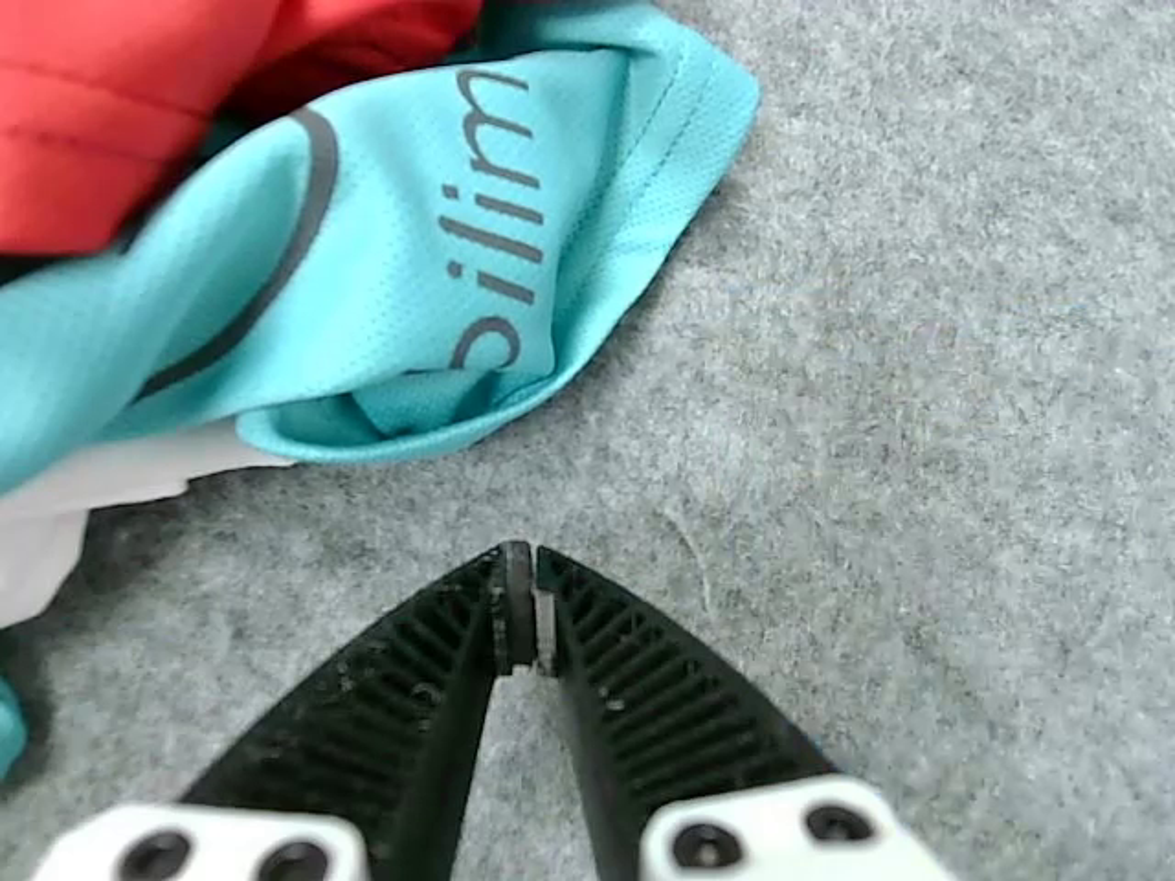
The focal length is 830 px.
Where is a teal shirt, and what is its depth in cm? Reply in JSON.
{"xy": [425, 276], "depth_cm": 11.9}
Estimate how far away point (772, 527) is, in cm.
16.9
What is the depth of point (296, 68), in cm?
12.5
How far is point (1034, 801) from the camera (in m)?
0.164
